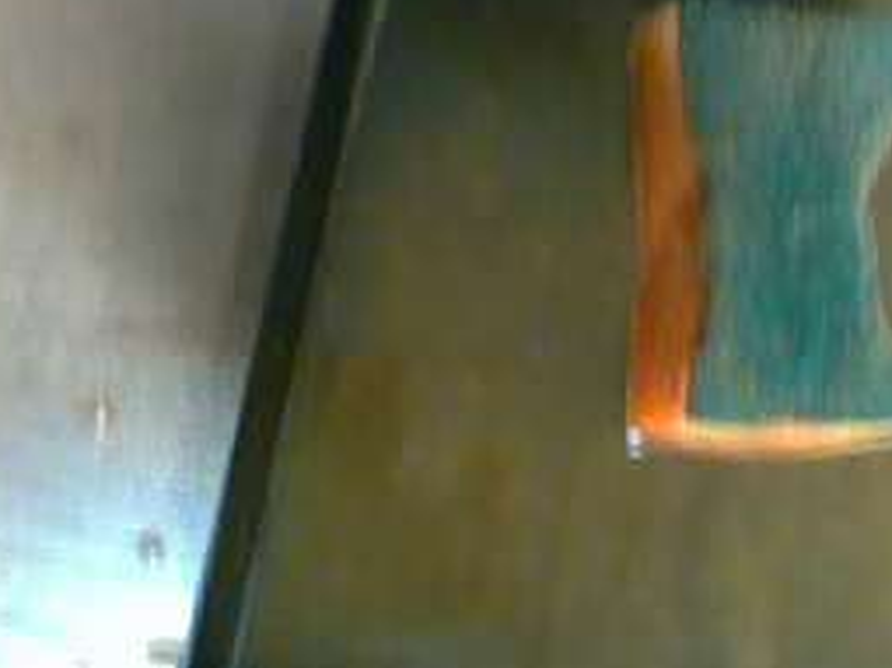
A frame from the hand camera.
Would a 10 centimetres slot accommodate the green-and-orange sponge widthwise? Yes or no?
Yes.
distance the green-and-orange sponge @ (x=774, y=225) and the rectangular dark tray @ (x=334, y=274)
9.4 centimetres.
Compute the real length of the green-and-orange sponge.
9.5 centimetres.
